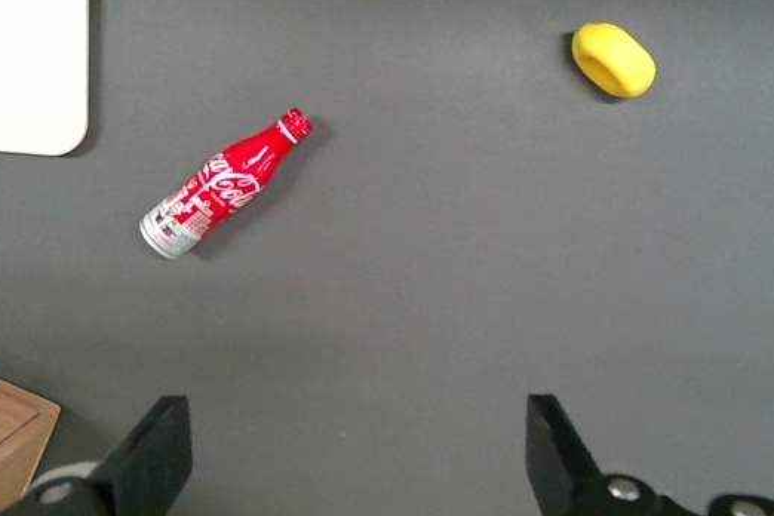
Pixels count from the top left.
For the bottle, the width is 5 centimeters.
The bottle appears at a camera distance of 53 centimeters.
Physically, the bottle is about 19 centimeters in length.
